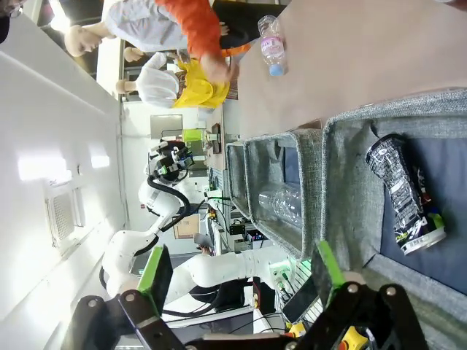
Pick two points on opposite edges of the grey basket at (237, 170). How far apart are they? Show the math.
Physical size: about 24.7 cm
Edges: (233, 142), (240, 211)
Size in the image = sqrt((240 - 233)^2 + (211 - 142)^2) = 69 px
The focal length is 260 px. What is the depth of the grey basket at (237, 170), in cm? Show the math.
Depth = focal length * physical size / size in the image = 260 * 24.7 / 69 = 93.1 cm
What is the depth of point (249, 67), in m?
0.900
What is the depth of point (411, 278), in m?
0.261
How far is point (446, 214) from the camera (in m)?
0.216
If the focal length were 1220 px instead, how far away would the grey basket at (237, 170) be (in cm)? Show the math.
Depth = focal length * physical size / size in the image = 1220 * 24.7 / 69 = 436.7 cm
